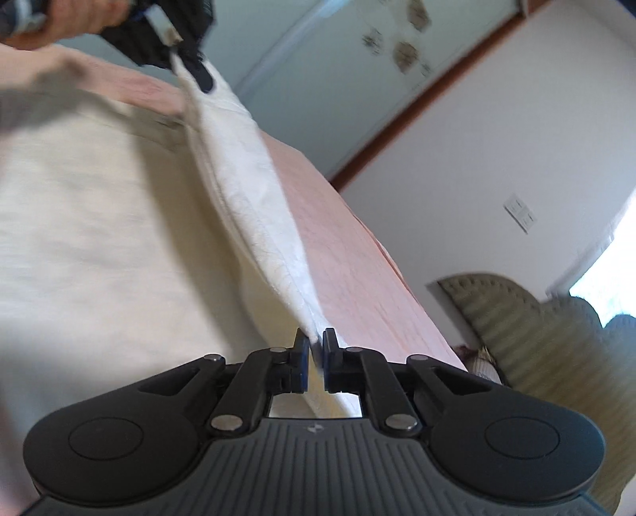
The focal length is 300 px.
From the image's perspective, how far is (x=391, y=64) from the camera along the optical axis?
1.084 meters

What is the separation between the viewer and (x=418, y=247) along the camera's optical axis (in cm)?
138.2

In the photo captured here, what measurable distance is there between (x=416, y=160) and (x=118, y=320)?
155.3 centimetres

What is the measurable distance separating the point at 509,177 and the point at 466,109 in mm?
434

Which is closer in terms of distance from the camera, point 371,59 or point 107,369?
point 107,369

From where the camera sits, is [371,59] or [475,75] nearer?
[371,59]

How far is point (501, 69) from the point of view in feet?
3.743

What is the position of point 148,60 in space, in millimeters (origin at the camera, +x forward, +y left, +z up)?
(182, 147, 182)

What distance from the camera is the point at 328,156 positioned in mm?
1459

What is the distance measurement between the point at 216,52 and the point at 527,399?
3.339ft

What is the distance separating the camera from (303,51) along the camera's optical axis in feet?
2.821

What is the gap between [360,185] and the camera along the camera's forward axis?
1.571 meters

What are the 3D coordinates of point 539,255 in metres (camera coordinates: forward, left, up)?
(1.075, -0.996, 0.062)

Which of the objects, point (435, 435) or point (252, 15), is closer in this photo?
point (435, 435)

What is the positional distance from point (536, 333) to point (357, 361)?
133.5cm

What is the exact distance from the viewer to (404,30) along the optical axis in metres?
0.926

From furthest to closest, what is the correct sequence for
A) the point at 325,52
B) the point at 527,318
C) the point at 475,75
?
the point at 475,75 > the point at 527,318 > the point at 325,52

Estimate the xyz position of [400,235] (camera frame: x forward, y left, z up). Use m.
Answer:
(1.435, -0.410, 0.166)

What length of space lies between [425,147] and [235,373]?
1579 millimetres

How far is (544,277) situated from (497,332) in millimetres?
333

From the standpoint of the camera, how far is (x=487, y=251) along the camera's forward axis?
1.202m

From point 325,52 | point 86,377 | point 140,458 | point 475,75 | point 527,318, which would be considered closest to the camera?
point 140,458

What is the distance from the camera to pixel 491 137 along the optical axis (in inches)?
47.35
